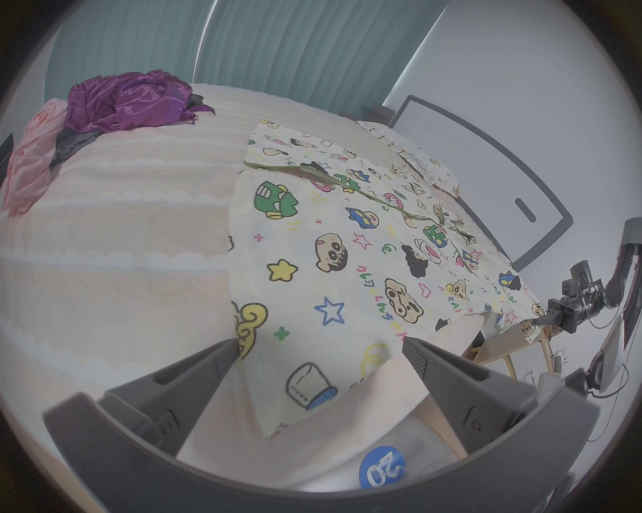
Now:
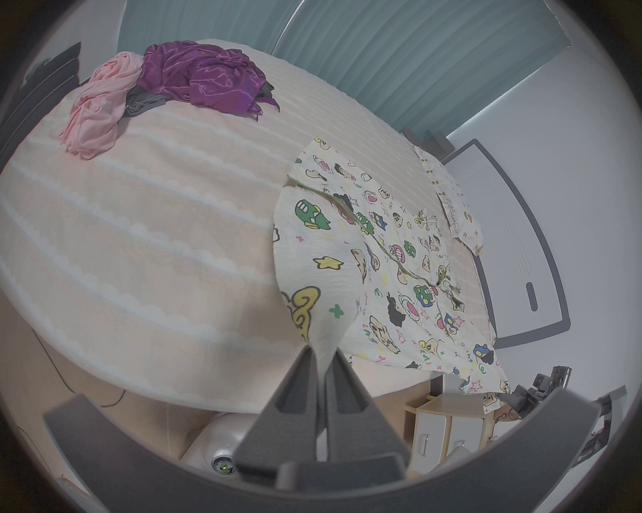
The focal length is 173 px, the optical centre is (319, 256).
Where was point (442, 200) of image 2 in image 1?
[405, 157]
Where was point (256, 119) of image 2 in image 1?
[193, 123]
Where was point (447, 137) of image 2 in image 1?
[384, 104]
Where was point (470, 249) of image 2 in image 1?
[450, 193]
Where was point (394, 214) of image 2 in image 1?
[370, 169]
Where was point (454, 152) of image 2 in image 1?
[395, 114]
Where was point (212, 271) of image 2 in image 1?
[170, 276]
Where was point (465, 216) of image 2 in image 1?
[433, 162]
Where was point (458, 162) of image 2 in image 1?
[403, 122]
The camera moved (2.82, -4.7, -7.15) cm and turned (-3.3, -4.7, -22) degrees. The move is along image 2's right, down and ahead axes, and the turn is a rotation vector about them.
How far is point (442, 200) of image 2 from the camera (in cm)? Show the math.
Same point in image 1: (405, 157)
Lens distortion: too large to triangulate
Estimated depth: about 76.8 cm
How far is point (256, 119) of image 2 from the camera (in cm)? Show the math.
Same point in image 1: (193, 123)
Lens distortion: too large to triangulate
Estimated depth: about 31.3 cm
